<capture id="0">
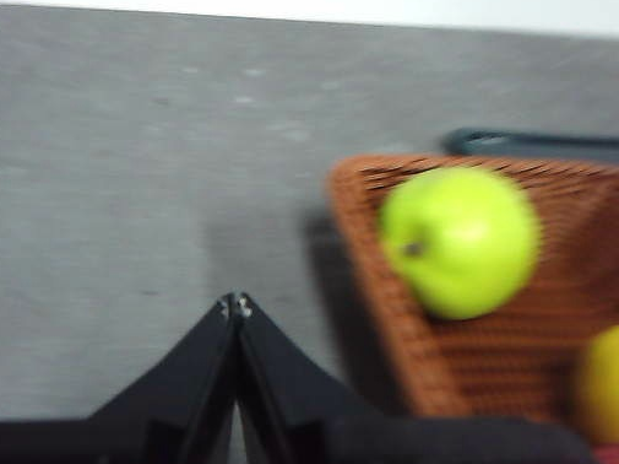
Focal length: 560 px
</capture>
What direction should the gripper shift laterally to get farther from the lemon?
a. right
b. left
b.
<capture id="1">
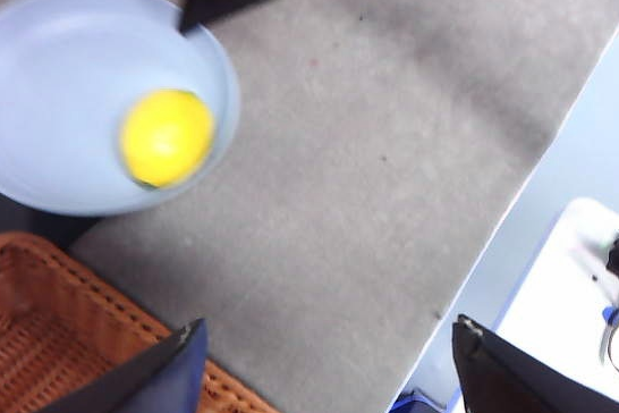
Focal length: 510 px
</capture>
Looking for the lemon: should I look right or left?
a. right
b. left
b.
